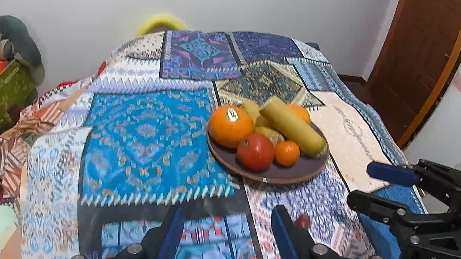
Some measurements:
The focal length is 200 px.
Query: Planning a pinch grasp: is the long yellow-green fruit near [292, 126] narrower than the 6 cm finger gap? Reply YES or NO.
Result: YES
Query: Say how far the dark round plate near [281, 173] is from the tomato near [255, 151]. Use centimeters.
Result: about 5.6 cm
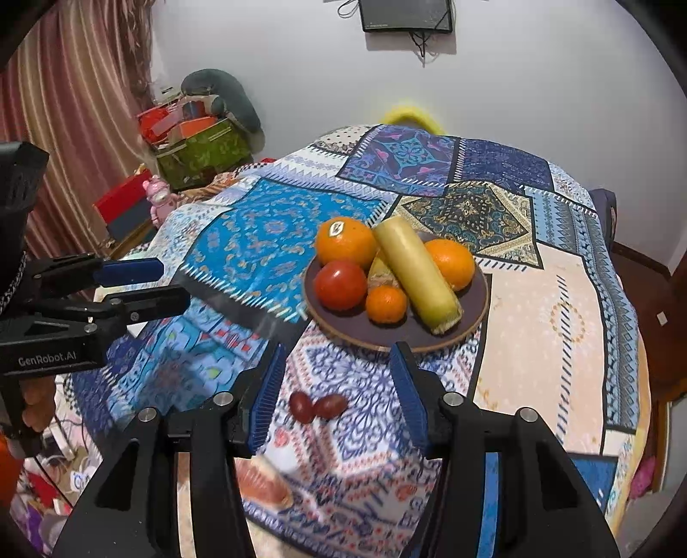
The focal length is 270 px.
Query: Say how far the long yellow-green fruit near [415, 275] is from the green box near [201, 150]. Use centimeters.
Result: about 142.0 cm
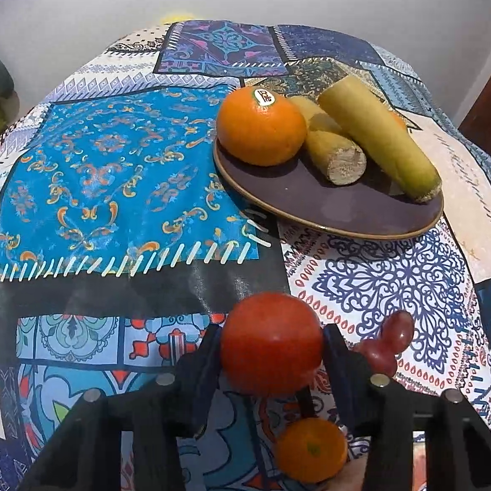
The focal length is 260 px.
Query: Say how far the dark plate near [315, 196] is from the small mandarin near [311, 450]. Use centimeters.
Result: about 15.3 cm
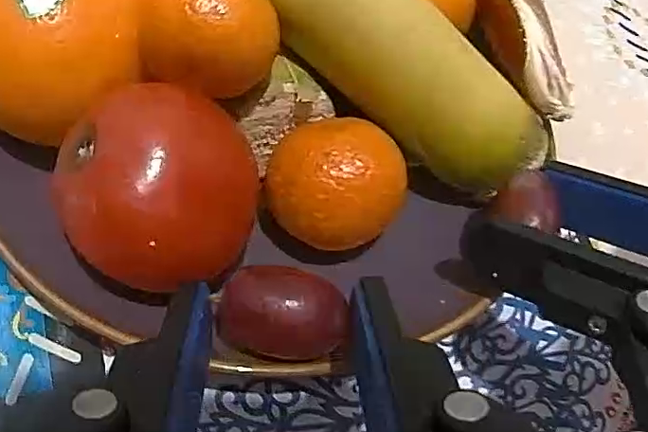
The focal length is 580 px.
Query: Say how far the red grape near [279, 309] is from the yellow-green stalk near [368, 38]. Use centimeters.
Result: about 7.1 cm
